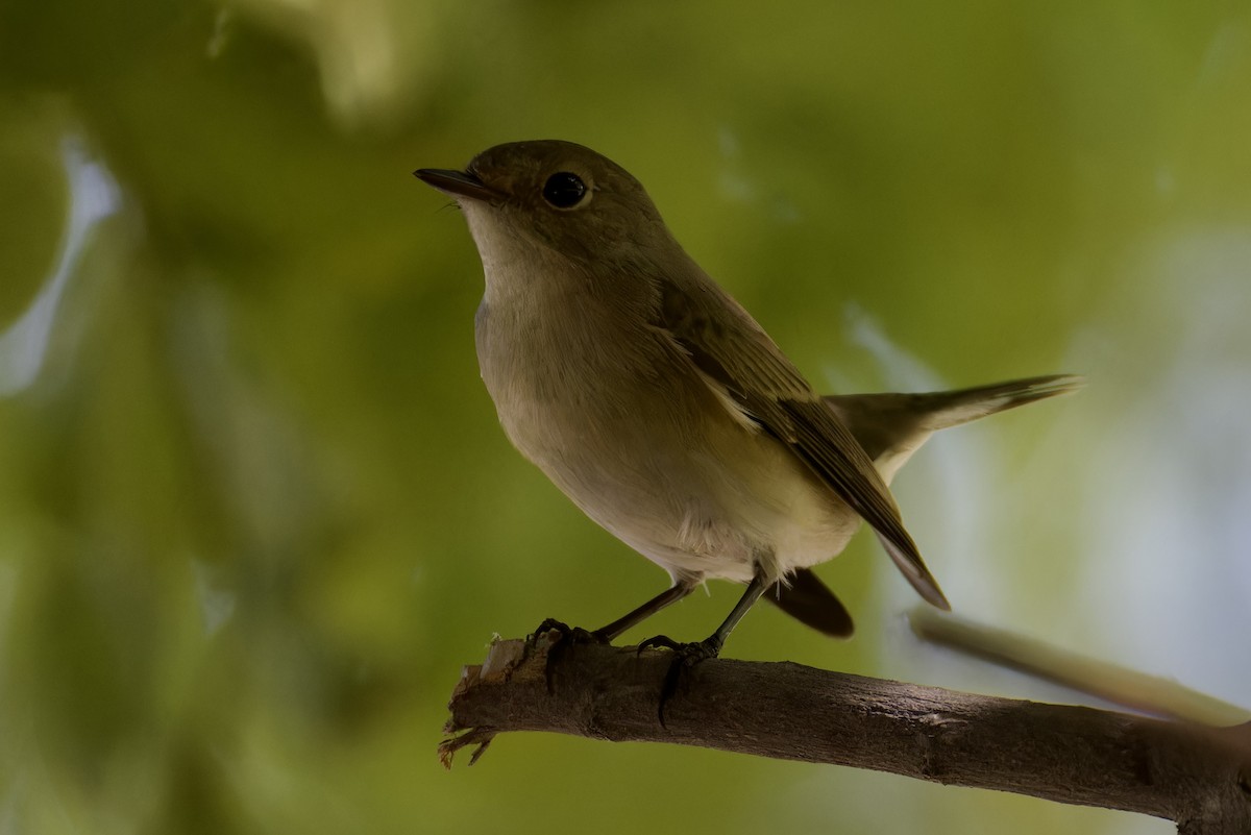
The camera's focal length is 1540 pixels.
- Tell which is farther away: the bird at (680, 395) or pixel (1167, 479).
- pixel (1167, 479)
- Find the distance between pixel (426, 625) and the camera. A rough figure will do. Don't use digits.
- twenty-five centimetres
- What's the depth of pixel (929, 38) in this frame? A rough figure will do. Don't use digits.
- twenty-four centimetres
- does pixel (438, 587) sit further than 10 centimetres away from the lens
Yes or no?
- yes
